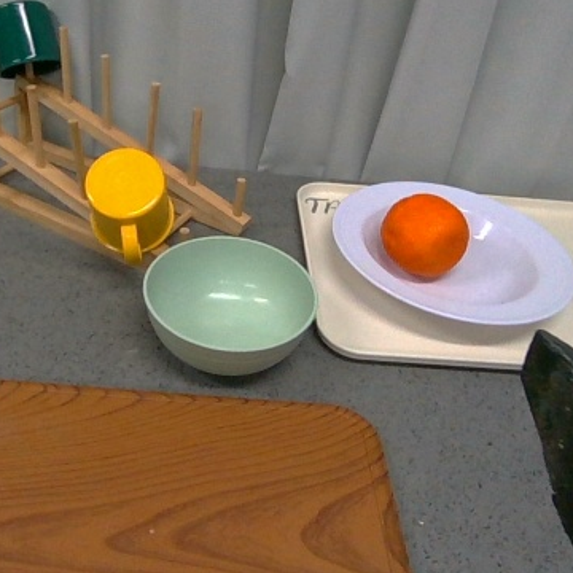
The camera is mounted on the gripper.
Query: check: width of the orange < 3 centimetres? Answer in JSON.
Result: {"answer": false}
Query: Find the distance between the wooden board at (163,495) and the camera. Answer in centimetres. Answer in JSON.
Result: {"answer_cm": 39.4}
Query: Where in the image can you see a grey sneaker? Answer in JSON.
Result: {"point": null}
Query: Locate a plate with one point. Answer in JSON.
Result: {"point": [514, 279]}
